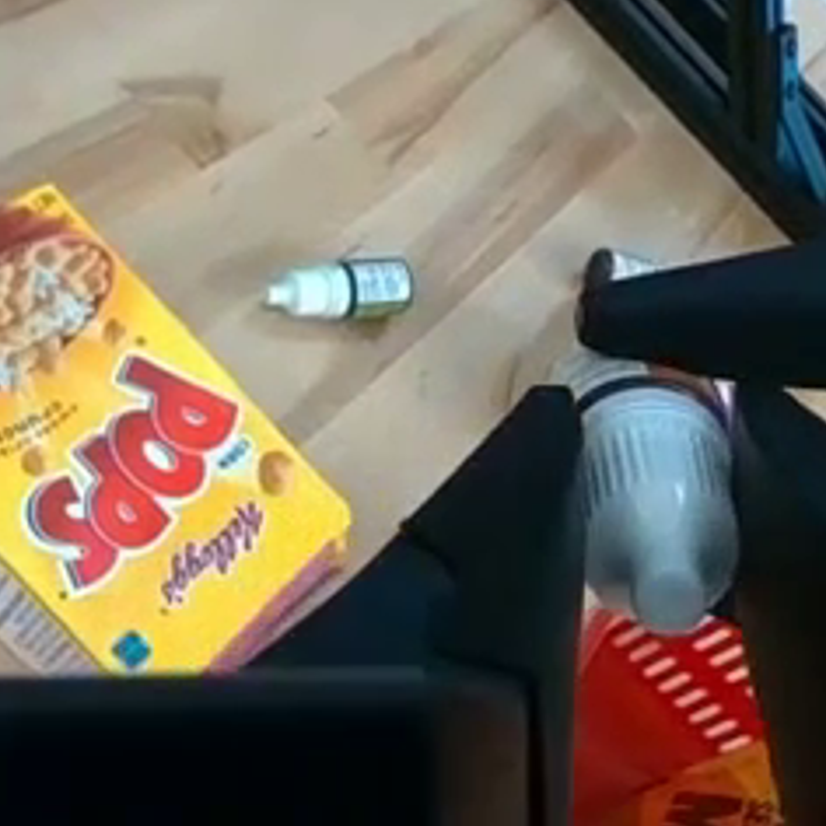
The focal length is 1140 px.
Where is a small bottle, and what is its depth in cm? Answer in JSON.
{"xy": [358, 288], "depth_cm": 36.7}
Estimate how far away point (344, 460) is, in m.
0.352
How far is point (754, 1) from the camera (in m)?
0.487
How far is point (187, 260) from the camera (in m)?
0.357
